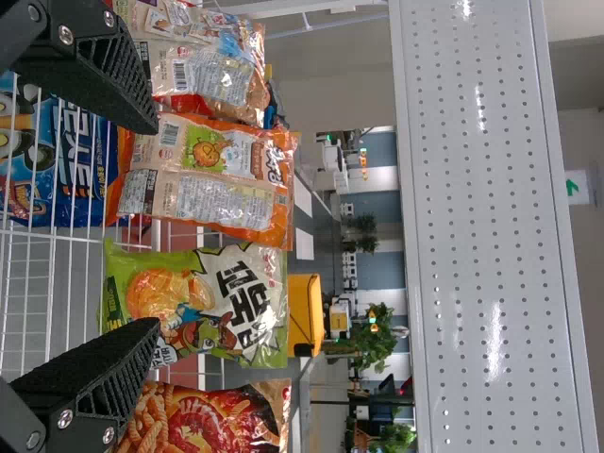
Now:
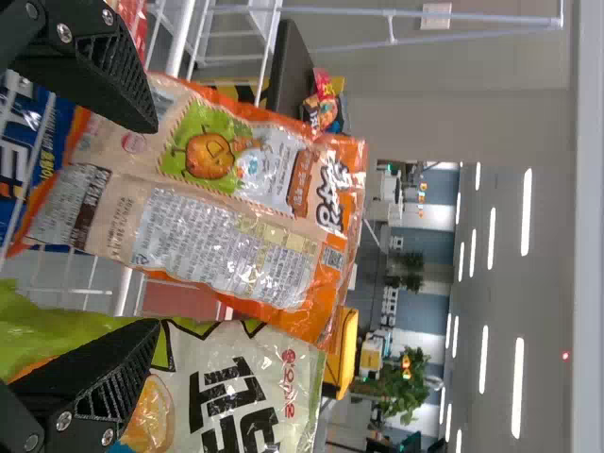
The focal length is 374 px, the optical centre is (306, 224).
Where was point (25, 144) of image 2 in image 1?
[88, 164]
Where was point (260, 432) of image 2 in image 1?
[258, 294]
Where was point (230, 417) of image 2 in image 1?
[242, 288]
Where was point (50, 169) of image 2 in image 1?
[103, 176]
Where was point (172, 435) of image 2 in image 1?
[214, 300]
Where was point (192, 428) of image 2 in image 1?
[224, 295]
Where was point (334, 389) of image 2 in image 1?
[309, 347]
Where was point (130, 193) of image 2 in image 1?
[170, 180]
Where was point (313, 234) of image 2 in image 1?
[268, 188]
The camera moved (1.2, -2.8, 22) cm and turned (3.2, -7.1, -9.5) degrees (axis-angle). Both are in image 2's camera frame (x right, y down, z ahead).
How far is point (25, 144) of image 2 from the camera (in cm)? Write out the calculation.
Match in image 1: (88, 164)
Lens distortion: small
Without the rotation = (88, 164) rotated by (-3.2, 7.1, 9.5) degrees = (158, 159)
Disparity in x = 158 − 25 = 133 px
Pixels from centre = 158 − 306 = -148 px
Depth = (focal length × move right − pixels from centre × move ahead) ÷ disparity = (374 × 1.2 − (-148) × 22) ÷ 133 = (448.8 − (-3256)) ÷ 133 = 3704.8 ÷ 133 = 27.9 cm
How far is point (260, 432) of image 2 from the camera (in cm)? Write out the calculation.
Match in image 1: (258, 294)
Lens distortion: small
Without the rotation = (258, 294) rotated by (-3.2, 7.1, 9.5) degrees = (292, 310)
Disparity in y = 310 − 432 = -122 px
Pixels from centre = 310 − 224 = 86 px
Depth = (focal length × move down − pixels from centre × move ahead) ÷ disparity = (374 × (-2.8) − 86 × 22) ÷ (-122) = (-1047.2 − 1892) ÷ (-122) = -2939.2 ÷ (-122) = 24.1 cm
